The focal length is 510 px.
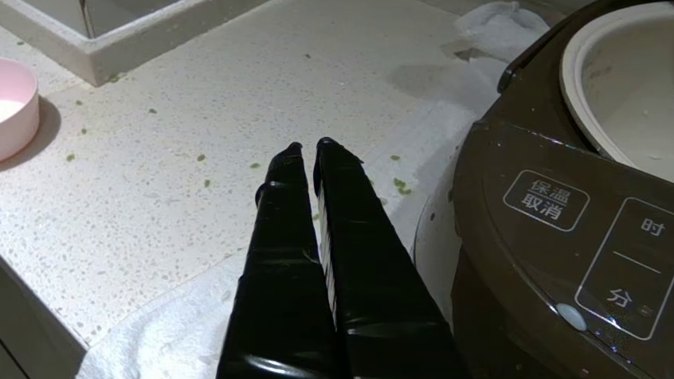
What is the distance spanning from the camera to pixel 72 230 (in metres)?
0.38

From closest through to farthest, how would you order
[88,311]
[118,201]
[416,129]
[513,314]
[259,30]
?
[513,314]
[88,311]
[118,201]
[416,129]
[259,30]

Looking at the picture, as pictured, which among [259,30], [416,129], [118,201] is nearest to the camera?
[118,201]

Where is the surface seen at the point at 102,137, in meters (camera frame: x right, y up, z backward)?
(-0.218, 0.048, -0.454)

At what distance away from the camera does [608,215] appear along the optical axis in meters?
0.17

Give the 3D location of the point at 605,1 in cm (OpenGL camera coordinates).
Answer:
(17.4, 12.3, -35.5)

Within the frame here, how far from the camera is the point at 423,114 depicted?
0.52 m

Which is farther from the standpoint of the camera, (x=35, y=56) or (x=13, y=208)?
(x=35, y=56)

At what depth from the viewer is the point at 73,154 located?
0.44 metres

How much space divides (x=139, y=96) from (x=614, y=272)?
1.518 ft

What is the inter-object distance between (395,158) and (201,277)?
0.20 meters

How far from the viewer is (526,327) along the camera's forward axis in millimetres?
150

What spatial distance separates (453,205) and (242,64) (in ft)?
1.42

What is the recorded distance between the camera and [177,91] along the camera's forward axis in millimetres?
516

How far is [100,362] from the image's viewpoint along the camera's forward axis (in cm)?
30.5

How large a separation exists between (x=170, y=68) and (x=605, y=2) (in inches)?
15.91

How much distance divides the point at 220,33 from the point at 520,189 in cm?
50.8

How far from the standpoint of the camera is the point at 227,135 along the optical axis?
0.47m

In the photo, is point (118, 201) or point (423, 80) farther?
point (423, 80)

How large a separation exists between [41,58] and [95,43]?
93 millimetres

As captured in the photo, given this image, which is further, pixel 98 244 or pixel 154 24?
pixel 154 24

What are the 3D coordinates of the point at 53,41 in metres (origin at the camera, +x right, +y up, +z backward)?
(-0.302, 0.158, -0.513)

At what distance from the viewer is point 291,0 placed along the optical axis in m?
0.68
